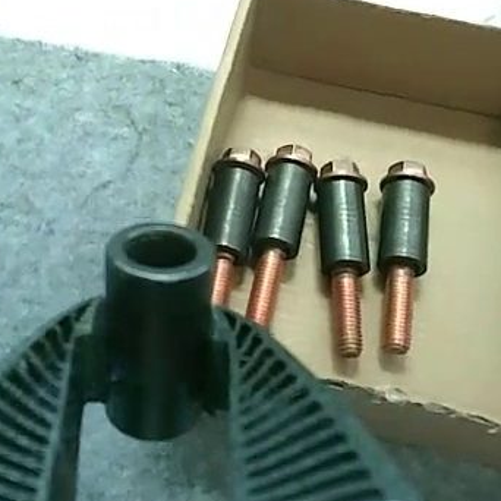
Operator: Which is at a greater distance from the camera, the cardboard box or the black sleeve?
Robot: The cardboard box
